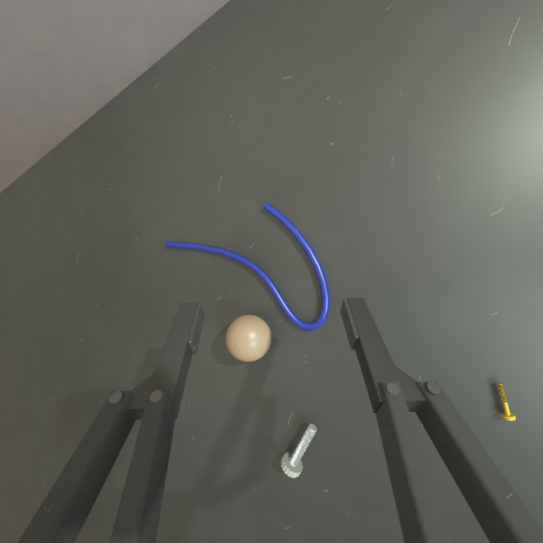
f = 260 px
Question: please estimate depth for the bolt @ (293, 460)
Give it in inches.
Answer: It's about 9.0 inches away.

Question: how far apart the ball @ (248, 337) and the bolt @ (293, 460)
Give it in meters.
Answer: It's about 0.120 meters.

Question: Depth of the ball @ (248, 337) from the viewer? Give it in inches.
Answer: Estimated at 8.2 inches.

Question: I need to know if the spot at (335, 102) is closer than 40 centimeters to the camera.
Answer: Yes.

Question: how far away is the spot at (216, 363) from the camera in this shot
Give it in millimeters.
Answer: It's roughly 267 millimeters from the lens.

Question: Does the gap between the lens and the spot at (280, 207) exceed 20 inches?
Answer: No.

